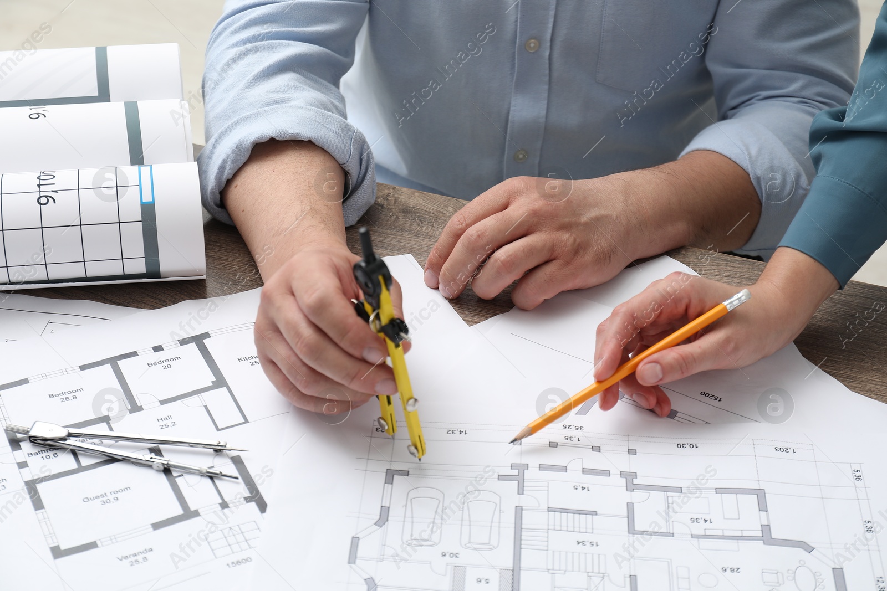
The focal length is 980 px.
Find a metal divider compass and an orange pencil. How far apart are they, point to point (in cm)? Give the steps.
Metal divider compass: pixel (392, 336), depth ≈ 56.1 cm
Orange pencil: pixel (632, 364), depth ≈ 64.0 cm
Offset across the image ≈ 15.5 cm
Depth offset = 64.0 - 56.1 = 7.9 cm
Total distance = sqrt(offset across the image^2 + depth offset^2) = sqrt(15.5^2 + 7.9^2) = 17.4 cm
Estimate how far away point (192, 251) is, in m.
0.691
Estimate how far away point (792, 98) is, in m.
0.830
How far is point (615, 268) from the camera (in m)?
0.724
